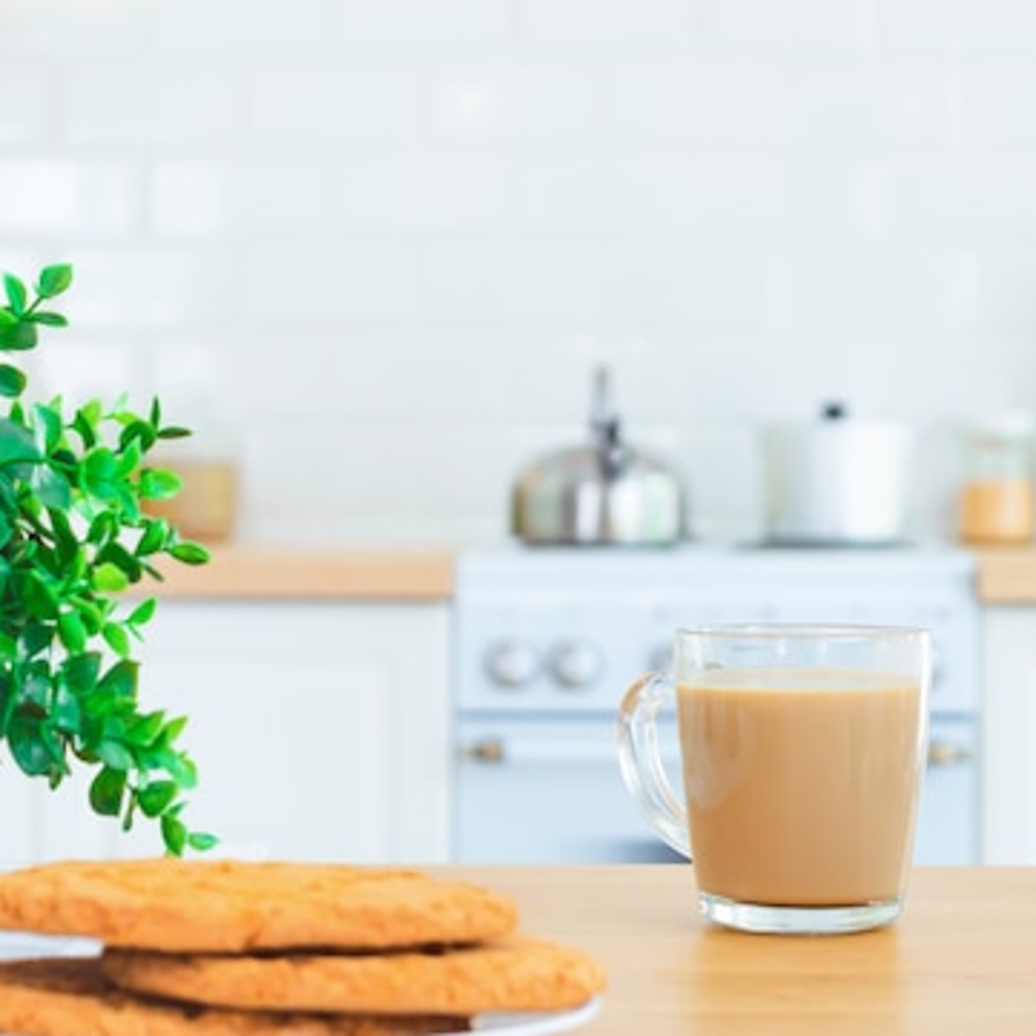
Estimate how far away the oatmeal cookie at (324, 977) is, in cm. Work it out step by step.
Endpoints: (118, 986), (601, 970)
True span ≈ 14.0 cm
Span in the image = sqrt((601 - 118)^2 + (986 - 970)^2) = 483 px
Focal length ≈ 2550 px
Depth = focal length * true span / span in the image = 2550 * 14.0 / 483 = 73.9 cm
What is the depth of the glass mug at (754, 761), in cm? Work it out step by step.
Endpoints: (618, 759), (925, 759)
True span ≈ 12.7 cm
Span in the image = 925 - 618 = 307 px
Depth = focal length * true span / span in the image = 2550 * 12.7 / 307 = 105.5 cm
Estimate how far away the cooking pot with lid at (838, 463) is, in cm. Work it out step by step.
Endpoints: (765, 472), (909, 472)
True span ≈ 18.6 cm
Span in the image = 909 - 765 = 144 px
Depth = focal length * true span / span in the image = 2550 * 18.6 / 144 = 329.4 cm
